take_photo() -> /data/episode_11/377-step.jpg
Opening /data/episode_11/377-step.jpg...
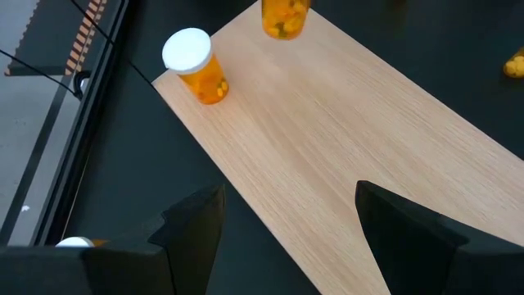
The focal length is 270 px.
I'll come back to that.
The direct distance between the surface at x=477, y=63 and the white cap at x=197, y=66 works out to 12.3 inches.
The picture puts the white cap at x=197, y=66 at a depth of 8.8 inches.
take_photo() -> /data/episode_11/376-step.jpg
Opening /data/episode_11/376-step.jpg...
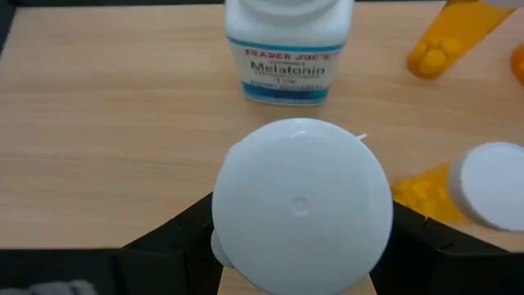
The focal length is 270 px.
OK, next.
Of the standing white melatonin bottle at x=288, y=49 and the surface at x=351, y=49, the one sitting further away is the surface at x=351, y=49.
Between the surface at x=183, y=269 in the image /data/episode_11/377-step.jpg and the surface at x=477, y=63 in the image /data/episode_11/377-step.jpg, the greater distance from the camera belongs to the surface at x=477, y=63 in the image /data/episode_11/377-step.jpg.
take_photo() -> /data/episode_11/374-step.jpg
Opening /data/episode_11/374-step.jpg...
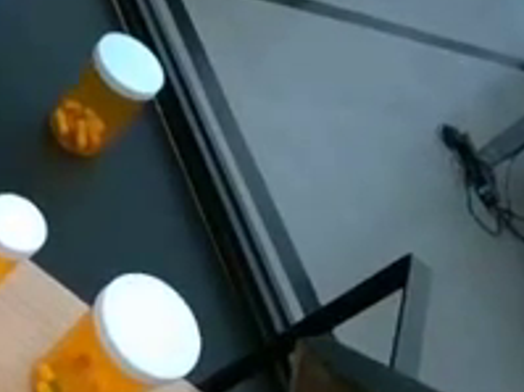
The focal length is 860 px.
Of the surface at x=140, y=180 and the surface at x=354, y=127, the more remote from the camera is the surface at x=354, y=127.
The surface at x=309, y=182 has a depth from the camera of 91.7 inches.
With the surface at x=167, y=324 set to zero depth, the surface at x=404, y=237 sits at 83.8 inches.
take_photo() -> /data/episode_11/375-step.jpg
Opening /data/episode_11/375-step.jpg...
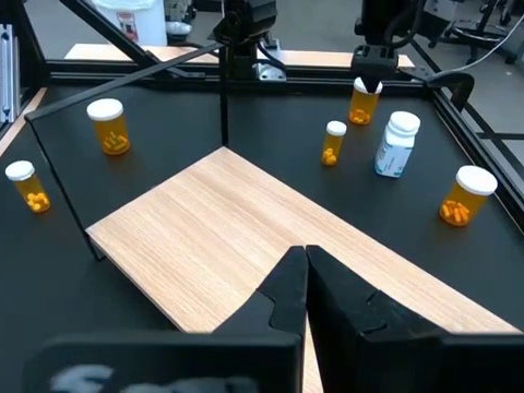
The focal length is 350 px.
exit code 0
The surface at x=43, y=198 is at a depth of 17.2 inches.
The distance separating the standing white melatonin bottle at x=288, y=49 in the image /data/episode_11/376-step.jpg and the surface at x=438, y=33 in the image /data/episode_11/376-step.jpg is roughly 3.3 inches.
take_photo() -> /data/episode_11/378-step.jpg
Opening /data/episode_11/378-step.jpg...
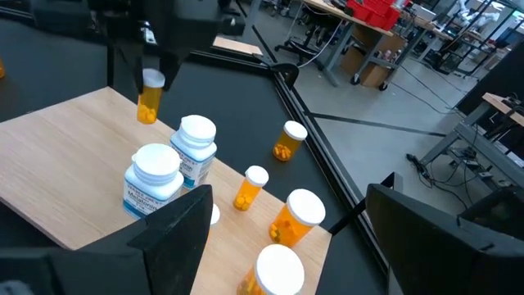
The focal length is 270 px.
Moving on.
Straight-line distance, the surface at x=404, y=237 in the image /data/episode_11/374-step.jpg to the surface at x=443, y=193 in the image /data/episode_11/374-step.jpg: 13.7 inches.
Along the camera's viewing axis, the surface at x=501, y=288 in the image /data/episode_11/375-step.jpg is 15.1 inches out.
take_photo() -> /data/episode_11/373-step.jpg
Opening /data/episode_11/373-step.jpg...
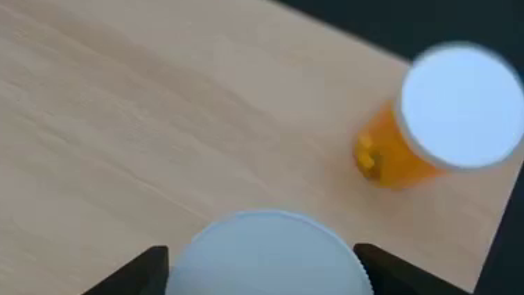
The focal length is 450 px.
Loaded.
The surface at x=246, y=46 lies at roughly 9.3 inches from the camera.
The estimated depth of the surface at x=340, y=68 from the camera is 9.3 inches.
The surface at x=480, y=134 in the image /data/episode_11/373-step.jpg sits 6.4 inches from the camera.
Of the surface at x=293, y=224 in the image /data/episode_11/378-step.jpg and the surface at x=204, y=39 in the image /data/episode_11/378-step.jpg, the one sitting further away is the surface at x=293, y=224 in the image /data/episode_11/378-step.jpg.
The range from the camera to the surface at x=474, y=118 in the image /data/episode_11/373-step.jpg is 6.5 inches.
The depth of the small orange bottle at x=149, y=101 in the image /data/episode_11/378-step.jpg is 11.7 inches.
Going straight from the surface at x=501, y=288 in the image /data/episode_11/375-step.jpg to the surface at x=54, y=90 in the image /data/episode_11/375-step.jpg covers 29.3 inches.
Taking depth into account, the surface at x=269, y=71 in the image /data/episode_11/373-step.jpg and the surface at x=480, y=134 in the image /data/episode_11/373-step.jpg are 4.2 inches apart.
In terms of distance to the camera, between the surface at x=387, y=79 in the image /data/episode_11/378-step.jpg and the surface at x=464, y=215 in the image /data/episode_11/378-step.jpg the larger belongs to the surface at x=387, y=79 in the image /data/episode_11/378-step.jpg.
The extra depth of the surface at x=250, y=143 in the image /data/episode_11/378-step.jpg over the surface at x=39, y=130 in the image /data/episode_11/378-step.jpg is 8.0 inches.
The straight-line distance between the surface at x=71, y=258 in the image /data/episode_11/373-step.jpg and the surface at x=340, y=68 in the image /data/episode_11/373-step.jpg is 6.4 inches.
